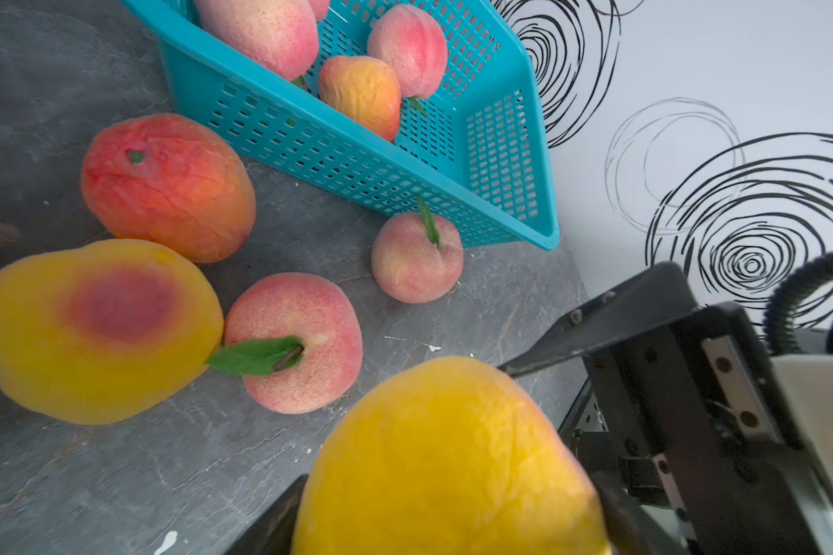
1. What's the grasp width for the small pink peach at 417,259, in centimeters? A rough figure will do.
8 centimeters
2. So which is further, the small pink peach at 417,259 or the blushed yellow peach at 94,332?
the small pink peach
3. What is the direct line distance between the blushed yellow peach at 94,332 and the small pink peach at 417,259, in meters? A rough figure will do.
0.18 meters
